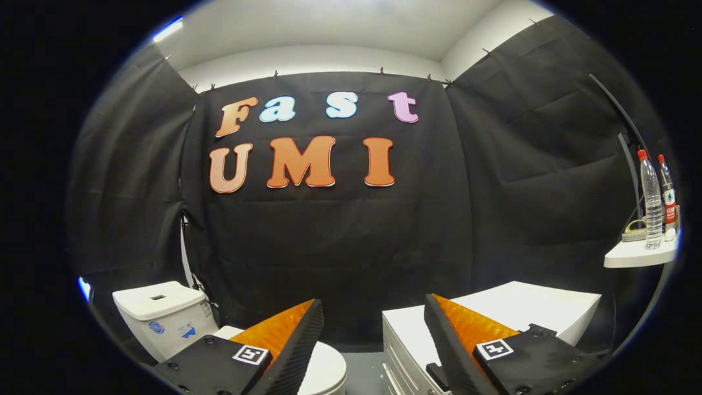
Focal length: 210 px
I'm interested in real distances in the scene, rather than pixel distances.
distance from the spot at pixel x=350, y=222 to the spot at pixel x=263, y=135 is roughly 86.6 cm
From the look of it, the spot at pixel x=460, y=231 is 117.0 cm from the camera.
In this image, the depth of the spot at pixel x=383, y=310 is roughly 112.9 cm.
